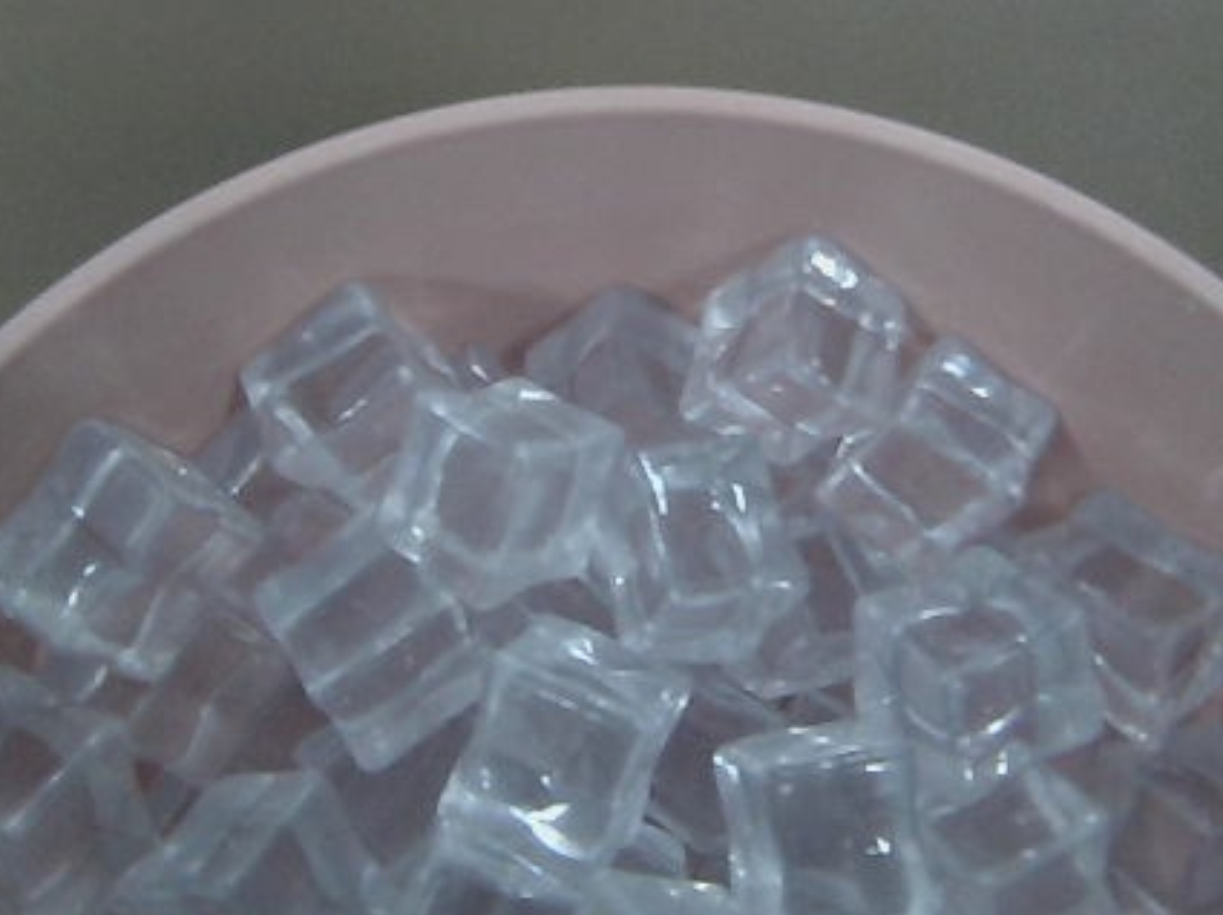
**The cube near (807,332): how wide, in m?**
0.029m

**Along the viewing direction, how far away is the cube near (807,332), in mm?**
184mm

